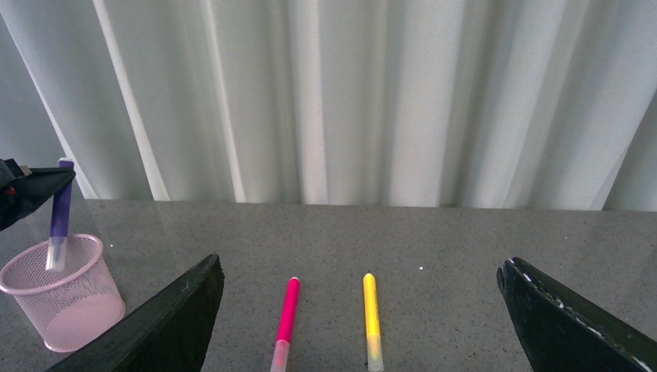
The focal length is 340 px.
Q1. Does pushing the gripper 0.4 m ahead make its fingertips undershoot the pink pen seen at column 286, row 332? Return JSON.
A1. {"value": false}

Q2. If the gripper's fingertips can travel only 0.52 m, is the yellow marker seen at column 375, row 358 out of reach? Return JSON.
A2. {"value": false}

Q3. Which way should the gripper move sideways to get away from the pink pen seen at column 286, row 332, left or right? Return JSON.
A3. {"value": "right"}

